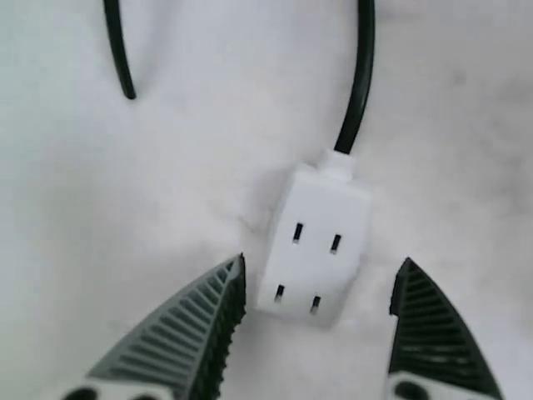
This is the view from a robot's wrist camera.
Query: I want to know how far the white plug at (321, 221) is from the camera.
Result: 129 millimeters.
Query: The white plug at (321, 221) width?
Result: 33 millimeters.
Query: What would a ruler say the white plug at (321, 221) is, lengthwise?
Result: 63 millimeters.
